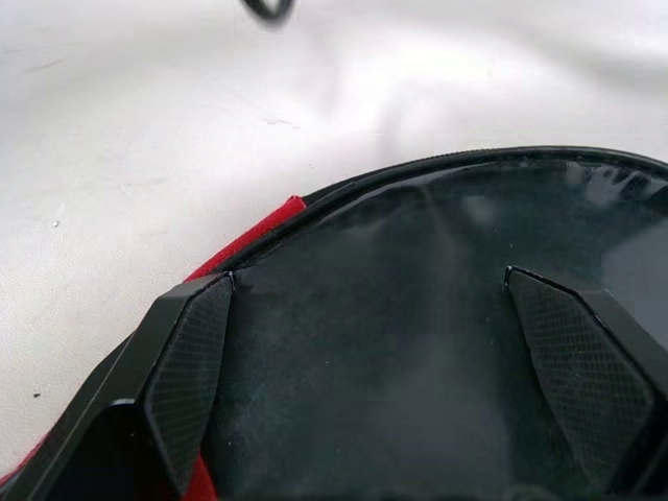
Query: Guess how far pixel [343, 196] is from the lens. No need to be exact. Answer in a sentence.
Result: The distance between the lens and pixel [343, 196] is 11cm.
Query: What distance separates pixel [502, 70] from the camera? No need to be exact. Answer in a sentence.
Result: Looking through the camera, pixel [502, 70] is about 18cm away.
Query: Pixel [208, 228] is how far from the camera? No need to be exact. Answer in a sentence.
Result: Looking through the camera, pixel [208, 228] is about 12cm away.
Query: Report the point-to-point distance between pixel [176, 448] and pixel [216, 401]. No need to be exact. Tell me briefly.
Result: Straight-line distance, pixel [176, 448] to pixel [216, 401]: 2cm.
